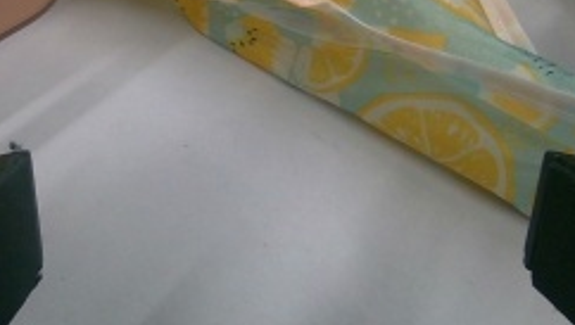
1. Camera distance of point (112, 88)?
167 mm
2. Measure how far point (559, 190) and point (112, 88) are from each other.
133 mm
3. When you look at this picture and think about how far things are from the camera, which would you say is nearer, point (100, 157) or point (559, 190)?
point (559, 190)
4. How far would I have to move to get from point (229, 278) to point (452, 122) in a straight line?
80 mm
